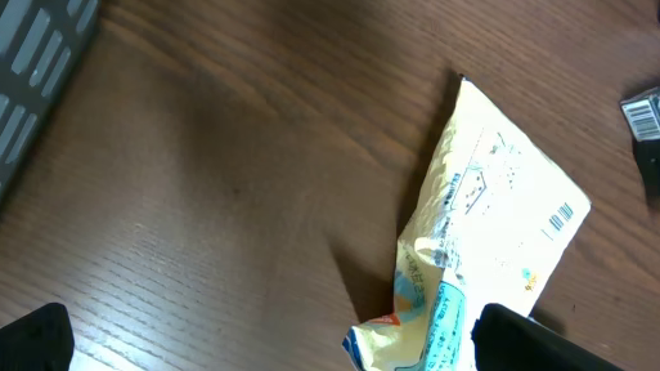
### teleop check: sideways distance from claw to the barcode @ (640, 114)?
28.1cm to the right, more or less.

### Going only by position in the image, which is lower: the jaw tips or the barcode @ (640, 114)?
In the image, the jaw tips appear lower than the barcode @ (640, 114).

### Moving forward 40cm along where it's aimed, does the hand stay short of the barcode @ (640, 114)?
no

